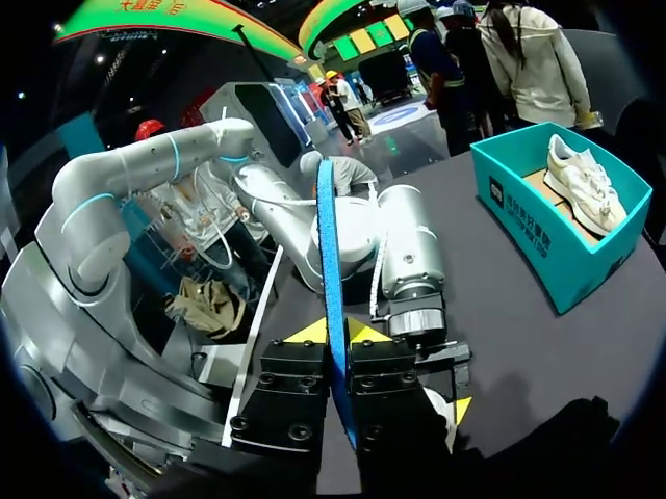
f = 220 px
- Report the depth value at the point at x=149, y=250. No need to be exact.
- About 154 cm
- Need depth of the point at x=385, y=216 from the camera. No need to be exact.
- About 35 cm
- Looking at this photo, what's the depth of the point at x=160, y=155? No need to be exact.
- About 28 cm
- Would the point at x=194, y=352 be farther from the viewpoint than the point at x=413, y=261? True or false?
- True
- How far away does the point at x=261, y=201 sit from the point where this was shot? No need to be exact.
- About 43 cm
